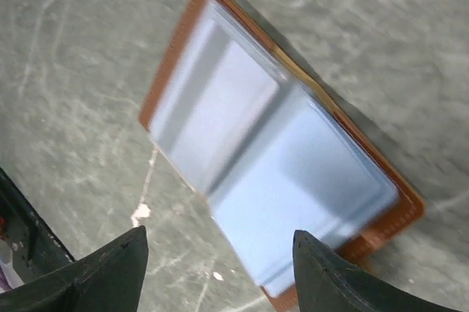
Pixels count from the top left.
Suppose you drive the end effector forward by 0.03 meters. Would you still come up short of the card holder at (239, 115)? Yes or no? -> Yes.
